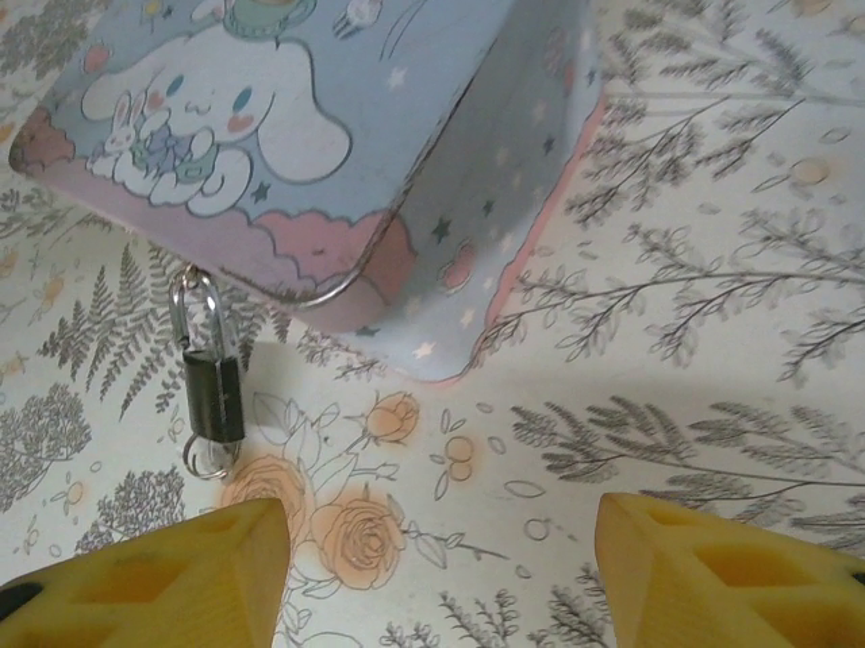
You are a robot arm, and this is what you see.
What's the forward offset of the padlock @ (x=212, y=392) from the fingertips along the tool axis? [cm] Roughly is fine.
8 cm
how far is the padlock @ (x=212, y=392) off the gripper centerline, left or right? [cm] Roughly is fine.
8 cm to the left
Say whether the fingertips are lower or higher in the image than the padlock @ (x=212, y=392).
lower
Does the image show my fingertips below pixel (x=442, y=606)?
no
